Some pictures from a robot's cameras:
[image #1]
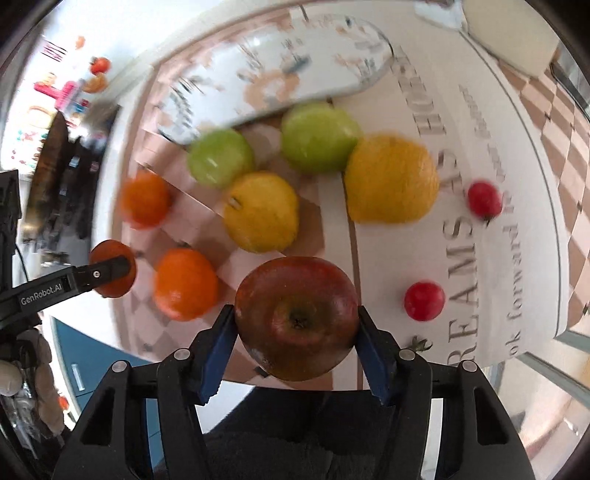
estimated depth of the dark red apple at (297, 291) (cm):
9
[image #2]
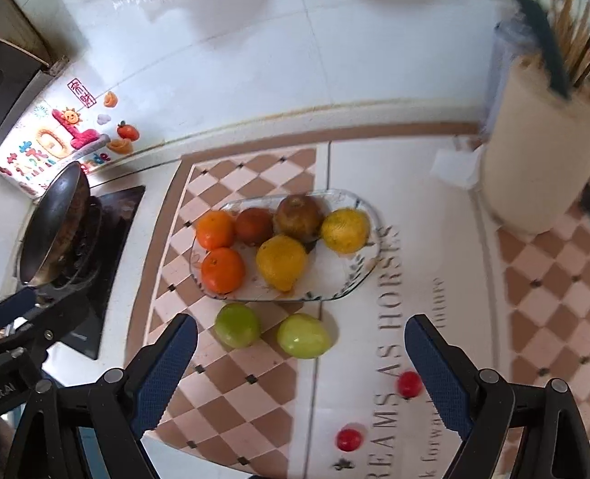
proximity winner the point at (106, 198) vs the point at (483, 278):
point at (483, 278)
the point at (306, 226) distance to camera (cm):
35
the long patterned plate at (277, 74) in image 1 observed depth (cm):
19
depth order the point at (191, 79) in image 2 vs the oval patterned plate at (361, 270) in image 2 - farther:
point at (191, 79) in image 2
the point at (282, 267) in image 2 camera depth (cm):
33
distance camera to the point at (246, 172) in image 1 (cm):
16
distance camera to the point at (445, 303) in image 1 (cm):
14
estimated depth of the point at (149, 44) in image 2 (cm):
33
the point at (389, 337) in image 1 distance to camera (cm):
8
